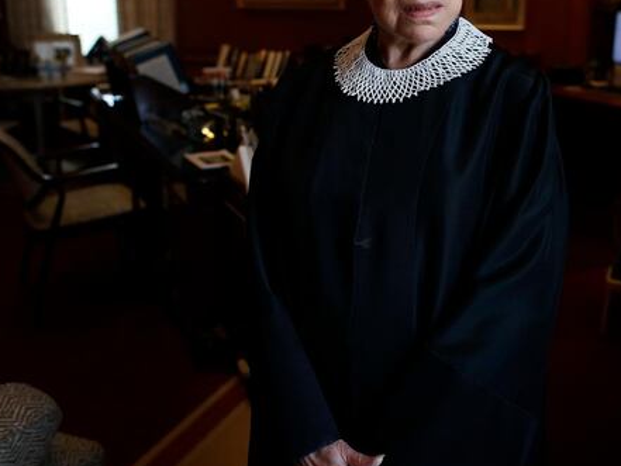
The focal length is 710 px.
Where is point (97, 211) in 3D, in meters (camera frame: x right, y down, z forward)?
(-0.98, -0.11, 3.51)

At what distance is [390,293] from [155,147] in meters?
2.08

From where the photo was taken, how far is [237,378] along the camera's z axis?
9.64 feet

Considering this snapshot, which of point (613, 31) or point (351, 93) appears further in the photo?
point (613, 31)

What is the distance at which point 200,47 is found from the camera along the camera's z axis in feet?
23.2

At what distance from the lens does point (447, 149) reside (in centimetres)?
102

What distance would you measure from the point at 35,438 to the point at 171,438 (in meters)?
1.28

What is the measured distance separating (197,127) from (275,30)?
3.75 m

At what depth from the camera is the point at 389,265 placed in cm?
104

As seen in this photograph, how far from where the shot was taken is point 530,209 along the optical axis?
977 mm

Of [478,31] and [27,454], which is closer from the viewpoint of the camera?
[478,31]

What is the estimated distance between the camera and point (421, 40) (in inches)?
40.7

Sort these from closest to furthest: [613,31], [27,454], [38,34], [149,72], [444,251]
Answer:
[444,251] < [27,454] < [149,72] < [613,31] < [38,34]

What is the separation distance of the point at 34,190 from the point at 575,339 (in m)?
2.49

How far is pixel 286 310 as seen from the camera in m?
1.17

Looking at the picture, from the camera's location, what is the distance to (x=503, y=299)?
39.3 inches

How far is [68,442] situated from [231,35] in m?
5.84

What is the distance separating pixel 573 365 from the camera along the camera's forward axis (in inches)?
110

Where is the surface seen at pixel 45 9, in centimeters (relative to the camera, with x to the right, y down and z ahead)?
(-286, -246, 809)

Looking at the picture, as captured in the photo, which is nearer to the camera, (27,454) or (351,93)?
(351,93)

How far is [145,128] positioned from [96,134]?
3481 mm

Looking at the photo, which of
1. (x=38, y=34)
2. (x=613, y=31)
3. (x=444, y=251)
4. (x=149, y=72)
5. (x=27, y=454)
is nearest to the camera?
(x=444, y=251)

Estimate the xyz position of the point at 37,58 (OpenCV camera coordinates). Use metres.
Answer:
(-2.20, -1.43, 6.08)
